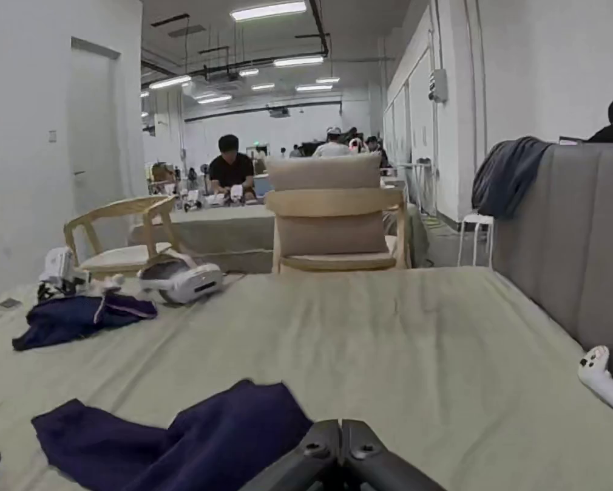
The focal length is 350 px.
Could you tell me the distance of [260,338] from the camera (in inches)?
26.64

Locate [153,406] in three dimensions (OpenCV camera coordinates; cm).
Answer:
(-24.5, 24.4, 47.1)

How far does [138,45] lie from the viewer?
11.441 feet

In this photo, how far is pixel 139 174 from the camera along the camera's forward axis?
3.788 metres

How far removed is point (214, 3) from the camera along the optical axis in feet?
23.490

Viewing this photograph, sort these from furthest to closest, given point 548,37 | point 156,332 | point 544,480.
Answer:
point 548,37 > point 156,332 > point 544,480

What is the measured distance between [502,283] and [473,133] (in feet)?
10.053

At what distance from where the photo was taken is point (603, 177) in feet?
1.415

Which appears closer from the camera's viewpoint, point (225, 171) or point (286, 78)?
point (225, 171)

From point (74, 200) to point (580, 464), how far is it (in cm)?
352.3

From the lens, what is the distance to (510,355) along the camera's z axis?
0.513 metres

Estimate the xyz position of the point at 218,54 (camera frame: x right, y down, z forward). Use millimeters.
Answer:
(-2327, -4848, 7874)

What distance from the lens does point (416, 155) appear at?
218.72 inches

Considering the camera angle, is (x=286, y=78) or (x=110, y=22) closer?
(x=110, y=22)

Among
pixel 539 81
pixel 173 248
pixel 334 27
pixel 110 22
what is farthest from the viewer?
pixel 334 27

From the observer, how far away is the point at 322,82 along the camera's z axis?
23.648 feet

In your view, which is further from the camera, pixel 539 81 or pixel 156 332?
pixel 539 81

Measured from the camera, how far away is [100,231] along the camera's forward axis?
312.1 cm

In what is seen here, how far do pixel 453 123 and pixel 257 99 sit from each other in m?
5.101

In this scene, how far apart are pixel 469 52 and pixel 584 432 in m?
3.906

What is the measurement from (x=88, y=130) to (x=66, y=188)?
70.8cm

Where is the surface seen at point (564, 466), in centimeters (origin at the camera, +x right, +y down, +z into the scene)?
(29.7, 25.5, 26.7)

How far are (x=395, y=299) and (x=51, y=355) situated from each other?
0.836 metres
